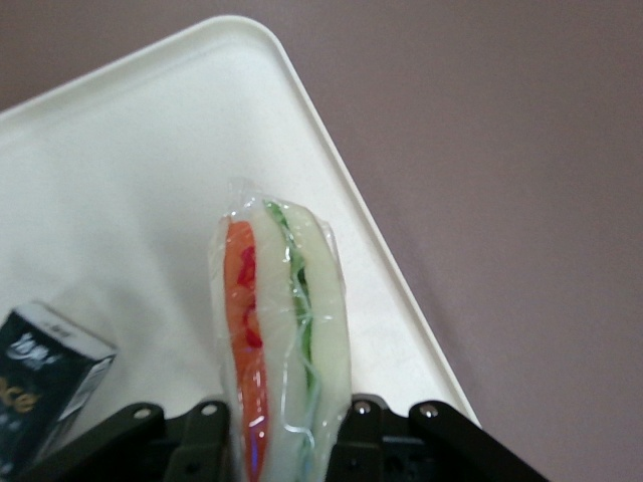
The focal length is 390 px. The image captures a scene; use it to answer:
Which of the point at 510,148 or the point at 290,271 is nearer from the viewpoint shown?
the point at 290,271

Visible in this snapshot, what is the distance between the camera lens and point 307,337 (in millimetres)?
117

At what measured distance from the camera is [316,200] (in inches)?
8.85

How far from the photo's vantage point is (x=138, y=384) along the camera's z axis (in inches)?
8.28

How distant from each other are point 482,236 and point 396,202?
5.6cm

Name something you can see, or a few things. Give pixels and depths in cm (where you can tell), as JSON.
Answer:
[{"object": "small black box", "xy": [40, 393], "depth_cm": 18.3}, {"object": "tray", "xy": [122, 151], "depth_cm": 22.0}, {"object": "clear-wrapped sandwich", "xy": [283, 331]}]

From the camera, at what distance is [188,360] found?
0.700ft

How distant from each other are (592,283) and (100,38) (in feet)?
1.083

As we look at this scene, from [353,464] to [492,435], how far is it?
183mm

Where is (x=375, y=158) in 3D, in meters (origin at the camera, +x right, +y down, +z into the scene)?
(0.029, -0.050, 0.231)

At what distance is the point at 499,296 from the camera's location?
0.753 feet

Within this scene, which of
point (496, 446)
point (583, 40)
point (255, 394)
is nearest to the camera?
point (496, 446)

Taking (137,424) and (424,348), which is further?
(424,348)

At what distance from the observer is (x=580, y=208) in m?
0.237

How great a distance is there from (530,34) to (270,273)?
236 millimetres

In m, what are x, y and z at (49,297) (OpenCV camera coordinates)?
(-0.154, 0.031, 0.213)

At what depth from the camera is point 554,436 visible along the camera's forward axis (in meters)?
0.227

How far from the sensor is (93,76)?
0.214m
